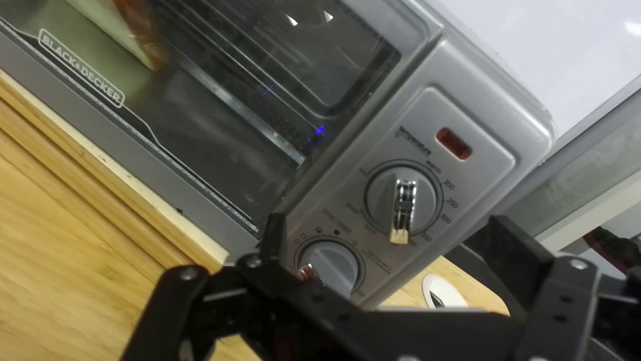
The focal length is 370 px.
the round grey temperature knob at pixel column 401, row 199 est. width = 0.038 m.
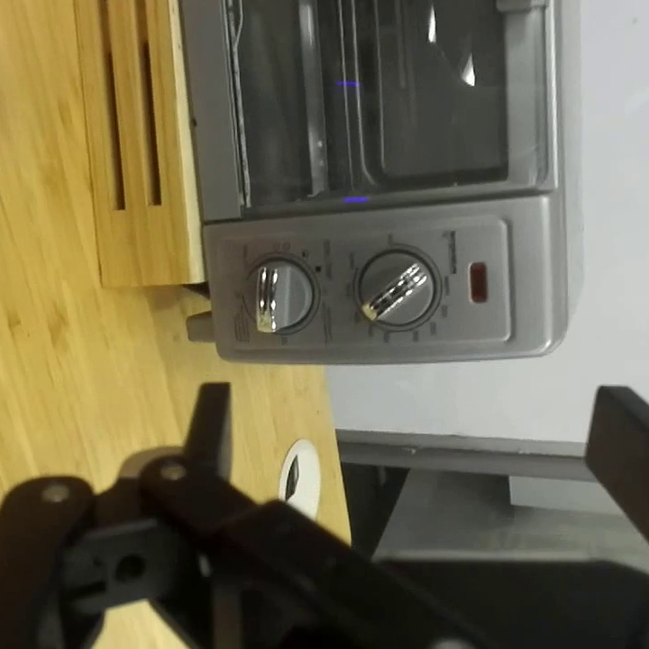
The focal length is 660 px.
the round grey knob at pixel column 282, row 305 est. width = 0.030 m.
